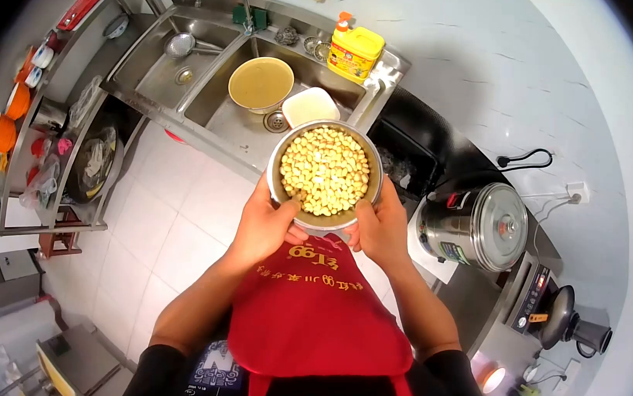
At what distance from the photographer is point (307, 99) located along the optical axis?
2.829 feet

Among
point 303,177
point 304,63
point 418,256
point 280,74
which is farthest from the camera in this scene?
point 418,256

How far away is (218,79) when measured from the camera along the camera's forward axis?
768 mm

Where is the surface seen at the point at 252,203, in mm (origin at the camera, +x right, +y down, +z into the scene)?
(-87, 6, 314)

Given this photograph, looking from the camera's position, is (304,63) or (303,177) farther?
(304,63)

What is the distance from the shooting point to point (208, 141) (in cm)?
70.7

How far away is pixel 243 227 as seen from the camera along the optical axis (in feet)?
1.018

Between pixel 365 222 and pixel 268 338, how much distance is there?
18.9 centimetres

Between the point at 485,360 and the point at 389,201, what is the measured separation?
3.597ft

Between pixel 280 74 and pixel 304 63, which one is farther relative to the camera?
pixel 304 63

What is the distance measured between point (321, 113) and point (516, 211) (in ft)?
3.089

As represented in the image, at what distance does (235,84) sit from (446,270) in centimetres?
145.7

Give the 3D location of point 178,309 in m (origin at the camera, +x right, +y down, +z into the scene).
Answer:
(-0.203, 0.157, 0.275)

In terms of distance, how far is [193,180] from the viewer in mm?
1370

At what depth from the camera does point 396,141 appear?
3.746 ft

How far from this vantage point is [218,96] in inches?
32.16

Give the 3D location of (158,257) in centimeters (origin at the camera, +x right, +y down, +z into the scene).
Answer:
(-112.9, 39.4, 137.6)

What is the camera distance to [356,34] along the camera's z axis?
1.792 feet

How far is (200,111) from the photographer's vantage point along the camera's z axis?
784 millimetres

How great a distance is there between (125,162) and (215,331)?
162.0cm

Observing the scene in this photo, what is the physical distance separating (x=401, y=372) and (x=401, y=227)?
184mm

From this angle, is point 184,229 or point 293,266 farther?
point 184,229

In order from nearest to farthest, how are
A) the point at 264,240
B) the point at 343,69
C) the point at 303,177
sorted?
the point at 264,240
the point at 303,177
the point at 343,69
